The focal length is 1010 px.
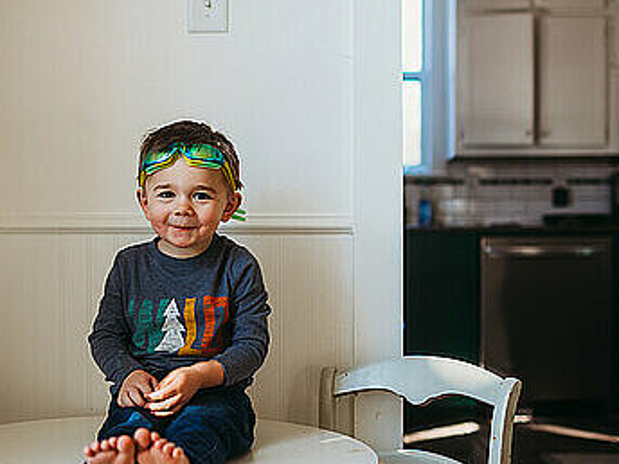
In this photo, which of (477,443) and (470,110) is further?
(470,110)

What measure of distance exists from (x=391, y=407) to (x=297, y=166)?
482 millimetres

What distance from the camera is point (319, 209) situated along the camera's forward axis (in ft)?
6.21

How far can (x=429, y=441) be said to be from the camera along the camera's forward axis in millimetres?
4347

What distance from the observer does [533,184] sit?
5494mm

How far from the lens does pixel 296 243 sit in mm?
1897

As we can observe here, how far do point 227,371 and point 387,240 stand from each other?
0.49 metres

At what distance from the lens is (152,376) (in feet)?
4.98

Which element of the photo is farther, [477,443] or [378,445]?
[477,443]

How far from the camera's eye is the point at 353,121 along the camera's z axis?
1867 mm

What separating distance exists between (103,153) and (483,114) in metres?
3.59

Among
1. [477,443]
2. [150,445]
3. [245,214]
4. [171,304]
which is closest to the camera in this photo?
[150,445]

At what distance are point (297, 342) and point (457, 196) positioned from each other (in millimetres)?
3690

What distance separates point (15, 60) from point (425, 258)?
126 inches

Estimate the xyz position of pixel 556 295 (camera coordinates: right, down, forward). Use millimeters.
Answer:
(1191, 309, 4919)

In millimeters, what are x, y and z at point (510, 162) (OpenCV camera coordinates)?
(1070, -369, 5467)

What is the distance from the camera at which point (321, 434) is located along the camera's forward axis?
163 centimetres

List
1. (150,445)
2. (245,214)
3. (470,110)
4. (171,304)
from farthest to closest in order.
(470,110) > (245,214) > (171,304) > (150,445)

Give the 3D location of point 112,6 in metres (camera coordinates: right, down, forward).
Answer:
(-0.37, -0.43, 1.91)

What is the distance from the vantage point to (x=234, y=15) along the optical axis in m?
1.90

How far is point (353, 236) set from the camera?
6.16 feet

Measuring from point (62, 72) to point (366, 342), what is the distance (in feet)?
2.53

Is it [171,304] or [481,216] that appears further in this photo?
[481,216]
